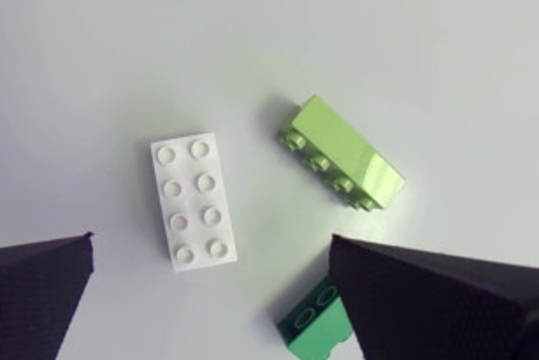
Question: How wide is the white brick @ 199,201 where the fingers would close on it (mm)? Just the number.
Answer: 31

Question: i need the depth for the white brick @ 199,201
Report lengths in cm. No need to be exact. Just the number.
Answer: 19

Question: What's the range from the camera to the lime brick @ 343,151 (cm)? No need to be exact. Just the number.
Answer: 18

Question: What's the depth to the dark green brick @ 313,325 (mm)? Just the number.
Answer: 171

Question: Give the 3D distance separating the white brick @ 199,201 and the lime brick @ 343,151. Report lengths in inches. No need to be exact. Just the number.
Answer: 3

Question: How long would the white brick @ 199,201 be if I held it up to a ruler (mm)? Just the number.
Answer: 62

